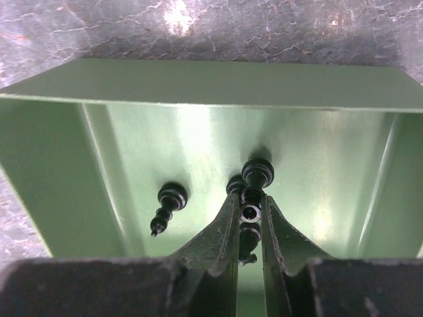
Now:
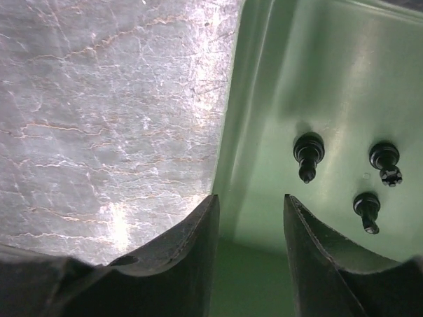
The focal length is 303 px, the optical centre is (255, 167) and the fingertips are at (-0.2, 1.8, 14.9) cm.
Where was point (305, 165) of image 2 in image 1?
[159, 216]
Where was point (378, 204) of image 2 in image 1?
[258, 234]
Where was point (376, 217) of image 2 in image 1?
[254, 248]
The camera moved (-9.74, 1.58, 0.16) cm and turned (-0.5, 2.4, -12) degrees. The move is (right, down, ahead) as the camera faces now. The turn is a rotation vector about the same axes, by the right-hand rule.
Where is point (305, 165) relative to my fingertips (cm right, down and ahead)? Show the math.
Same point in image 1: (159, 216)
Lens distortion: small
Without the rotation = (159, 216) rotated by (0.5, -2.4, 12) degrees = (137, 191)
Disparity in x = 137 - 305 = -168 px
Pixels from centre = 137 - 255 = -118 px
Depth = (focal length · move right - pixels from centre · move ahead) / disparity = (303 · (-9.74) - (-118) · 0.16) / (-168) = (-2951.22 - (-18.88)) / (-168) = -2932.34 / (-168) = 17.5 cm
Right of the camera = (x - centre x) · depth / focal length = (305 - 255) · 17.5 / 303 = 2.9 cm
Down from the camera = (y - centre y) · depth / focal length = (165 - 167) · 17.5 / 303 = -0.1 cm
Offset = (right, down, depth) - fingertips = (2.9, -0.1, 17.5) - (-0.2, 1.8, 14.9) = (3.1, -1.9, 2.6) cm
Is that point where the fingertips would close? no
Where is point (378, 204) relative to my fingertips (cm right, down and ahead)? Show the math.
Same point in image 1: (258, 234)
Lens distortion: small
Without the rotation = (258, 234) rotated by (0.5, -2.4, 12) degrees = (232, 229)
Disparity in x = 232 - 378 = -146 px
Pixels from centre = 232 - 255 = -23 px
Depth = (focal length · move right - pixels from centre · move ahead) / disparity = (303 · (-9.74) - (-23) · 0.16) / (-146) = (-2951.22 - (-3.68)) / (-146) = -2947.54 / (-146) = 20.2 cm
Right of the camera = (x - centre x) · depth / focal length = (378 - 255) · 20.2 / 303 = 8.2 cm
Down from the camera = (y - centre y) · depth / focal length = (204 - 167) · 20.2 / 303 = 2.5 cm
Offset = (right, down, depth) - fingertips = (8.2, 2.5, 20.2) - (-0.2, 1.8, 14.9) = (8.4, 0.7, 5.3) cm
Is that point where the fingertips would close? no
